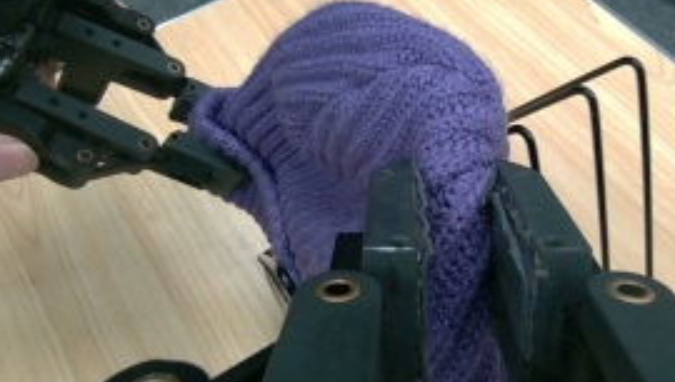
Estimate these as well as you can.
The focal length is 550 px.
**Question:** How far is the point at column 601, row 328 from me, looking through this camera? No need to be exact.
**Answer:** 6 cm

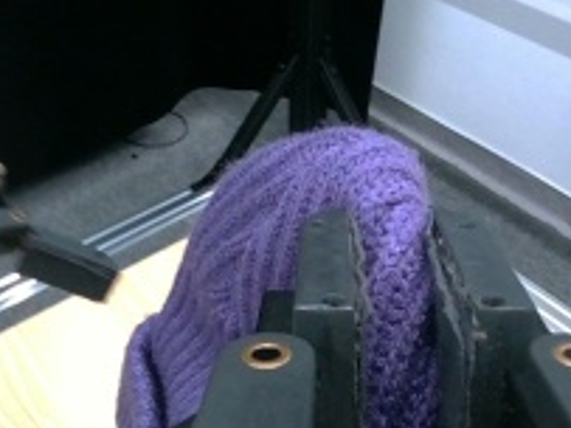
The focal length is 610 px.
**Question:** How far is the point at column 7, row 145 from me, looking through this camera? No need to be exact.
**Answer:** 153 cm

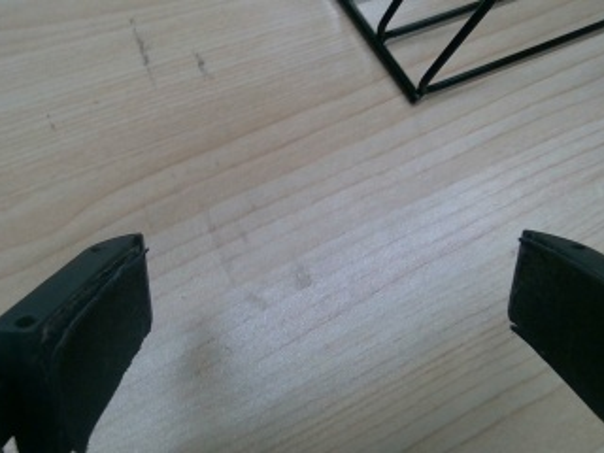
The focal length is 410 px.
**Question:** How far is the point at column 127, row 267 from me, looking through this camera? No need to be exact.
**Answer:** 8 cm

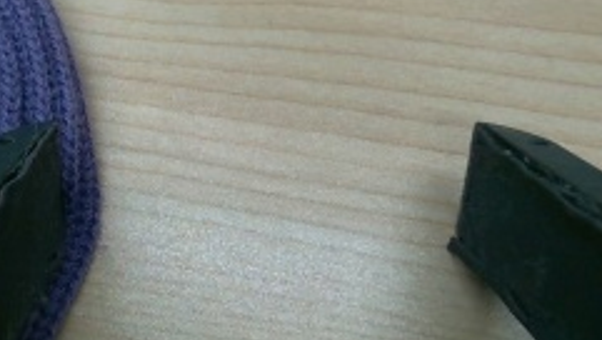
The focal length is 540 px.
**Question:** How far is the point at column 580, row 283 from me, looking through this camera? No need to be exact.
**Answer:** 7 cm

